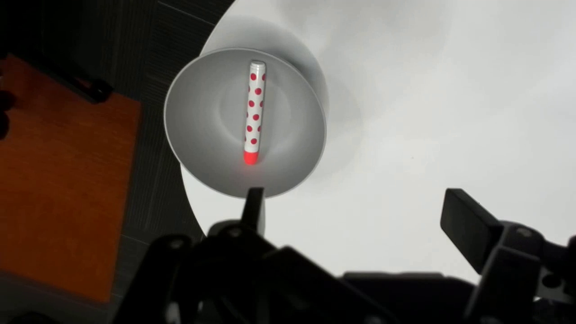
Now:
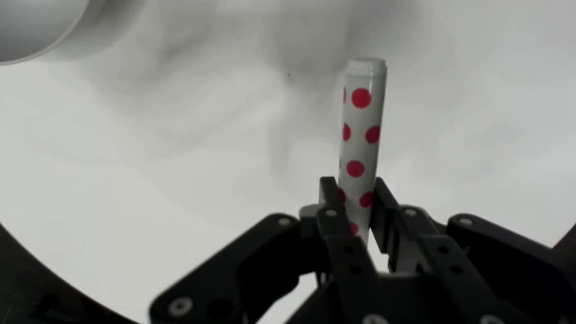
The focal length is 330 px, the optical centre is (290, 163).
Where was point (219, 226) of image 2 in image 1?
[371, 255]
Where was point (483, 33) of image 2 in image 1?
[545, 112]
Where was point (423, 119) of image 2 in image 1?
[509, 168]
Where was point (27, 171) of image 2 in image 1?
hidden
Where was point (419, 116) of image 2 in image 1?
[506, 167]
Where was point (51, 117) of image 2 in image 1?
hidden
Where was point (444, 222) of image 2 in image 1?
[537, 230]
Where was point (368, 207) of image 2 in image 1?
on the gripper
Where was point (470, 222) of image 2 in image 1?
on the gripper
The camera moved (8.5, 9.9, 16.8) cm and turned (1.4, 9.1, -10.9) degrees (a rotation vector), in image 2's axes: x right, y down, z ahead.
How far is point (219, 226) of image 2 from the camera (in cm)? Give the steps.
In image 1: (371, 255)
Lens distortion: small
Corrected for the turn = (371, 255) rotated by (-1.4, -9.1, 10.9) degrees = (299, 270)
Disparity in x = 299 - 219 = 80 px
Pixels from centre = 299 - 290 = 9 px
Depth = (focal length * move right - pixels from centre * move ahead) / disparity = (330 * 8.5 - 9 * 16.8) / 80 = (2805 - 151.2) / 80 = 2653.8 / 80 = 33.2 cm
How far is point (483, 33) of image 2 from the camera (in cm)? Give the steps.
In image 1: (545, 112)
Lens distortion: small
Corrected for the turn = (545, 112) rotated by (-1.4, -9.1, 10.9) degrees = (473, 164)
Disparity in y = 164 - 33 = 131 px
Pixels from centre = 164 - 163 = 1 px
Depth = (focal length * move down - pixels from centre * move ahead) / disparity = (330 * 9.9 - 1 * 16.8) / 131 = (3267 - 16.8) / 131 = 3250.2 / 131 = 24.8 cm
